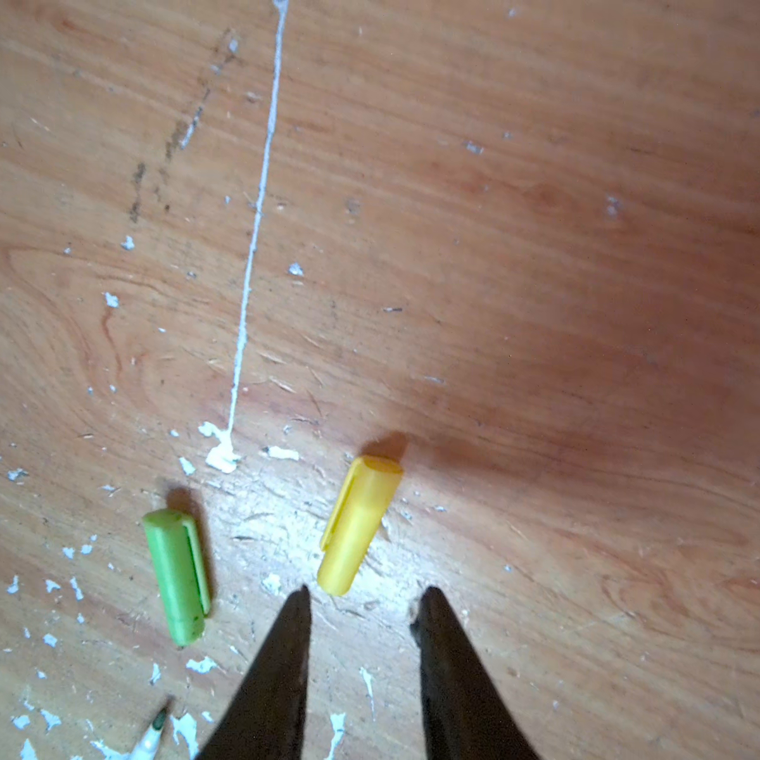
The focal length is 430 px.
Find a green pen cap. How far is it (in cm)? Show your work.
Location: (177, 575)
Opposite edges: (165, 508), (198, 638)
Size in the image = sqrt((198 - 165)**2 + (638 - 508)**2) = 134 px
Real size ~ 4.3 cm
Depth = focal length * real size / size in the image = 430 * 4.3 / 134 = 13.8 cm
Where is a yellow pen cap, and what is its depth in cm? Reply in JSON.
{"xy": [358, 526], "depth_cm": 12.0}
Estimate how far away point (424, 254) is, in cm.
11.6
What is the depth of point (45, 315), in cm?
14.3
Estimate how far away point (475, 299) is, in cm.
11.6
